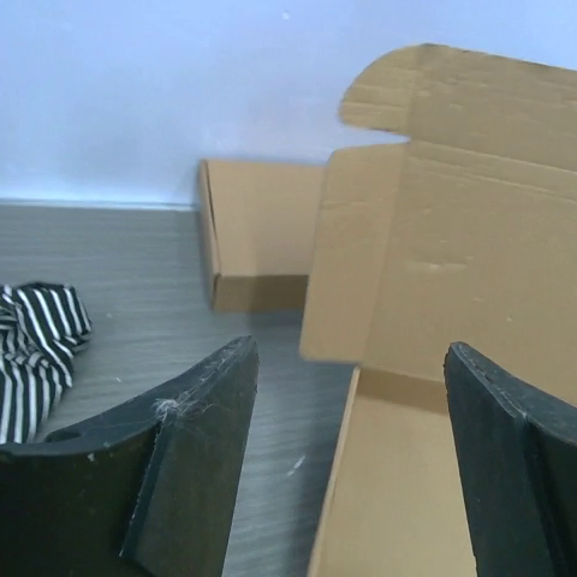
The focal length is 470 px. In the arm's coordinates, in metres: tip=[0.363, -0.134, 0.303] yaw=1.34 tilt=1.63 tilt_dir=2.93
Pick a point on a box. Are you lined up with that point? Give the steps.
Box: pixel (259, 204)
Spot straight below the gripper: (240, 562)
Gap right in the picture ≈ -0.043 m, after correcting for the viewing angle (in raw pixels, the point is right of the landing spot)
Gap up in the picture ≈ 0.336 m
Picture right, in the arm's axes = (cos(yaw), sin(yaw)) = (cos(1.34), sin(1.34)) = (0.229, 0.973)
Picture up, in the arm's axes = (-sin(yaw), cos(yaw)) = (-0.973, 0.229)
Move = gap right × picture right + gap up × picture up = -0.043 × (0.229, 0.973) + 0.336 × (-0.973, 0.229) = (-0.337, 0.035) m
Target = tip + move = (0.363, -0.134) + (-0.337, 0.035) = (0.026, -0.099) m
Length of the move = √((-0.337)² + 0.035²) = 0.339 m
Lined up (within 0.02 m)? 0.339 ≥ 0.02, so no
